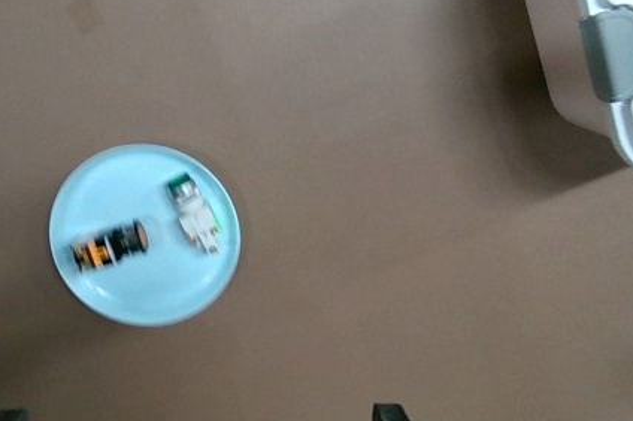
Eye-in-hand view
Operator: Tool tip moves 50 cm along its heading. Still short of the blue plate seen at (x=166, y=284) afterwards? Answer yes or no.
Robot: no
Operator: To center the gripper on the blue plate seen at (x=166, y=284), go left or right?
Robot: left
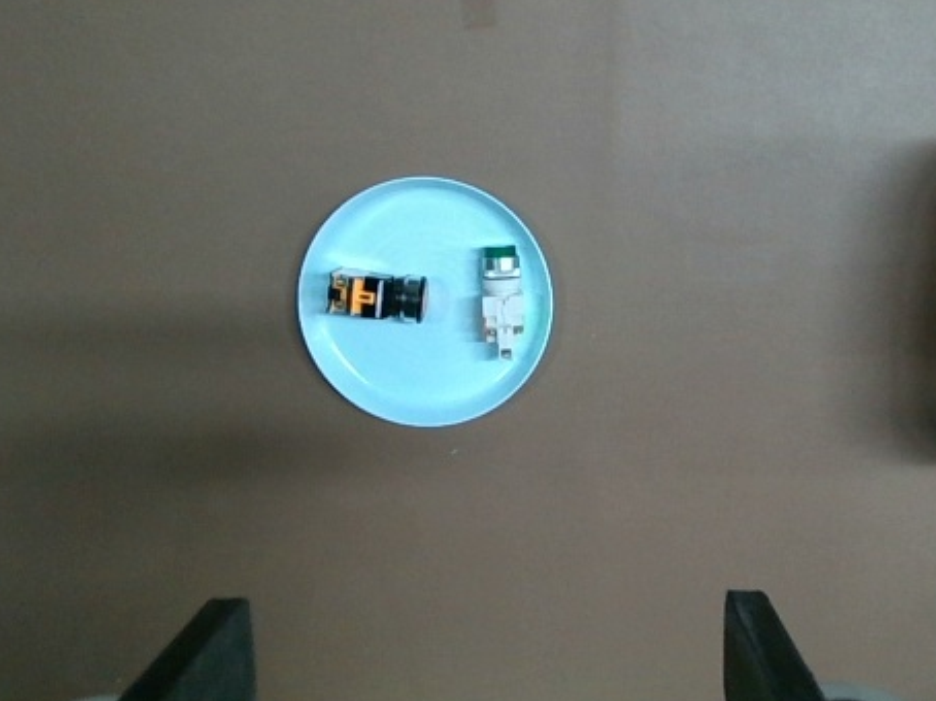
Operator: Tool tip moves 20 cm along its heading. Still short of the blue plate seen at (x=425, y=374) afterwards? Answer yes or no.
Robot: yes
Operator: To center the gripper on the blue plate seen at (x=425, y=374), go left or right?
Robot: left
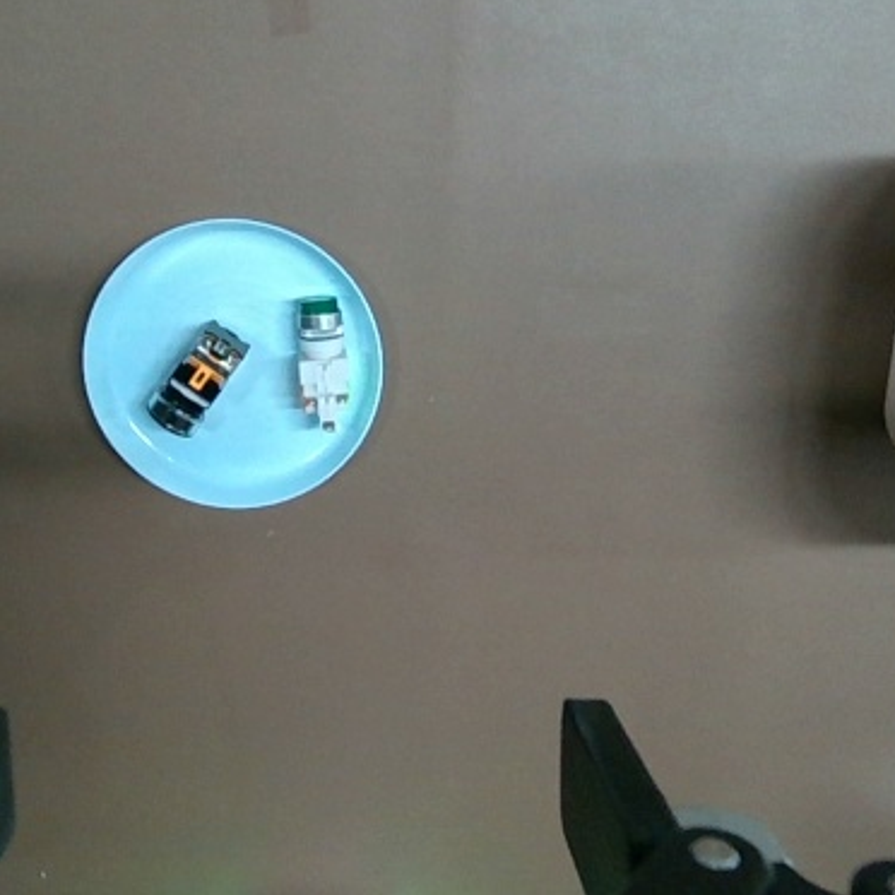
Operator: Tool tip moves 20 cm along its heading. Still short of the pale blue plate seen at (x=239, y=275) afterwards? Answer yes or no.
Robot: yes
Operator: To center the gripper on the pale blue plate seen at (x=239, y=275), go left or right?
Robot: left
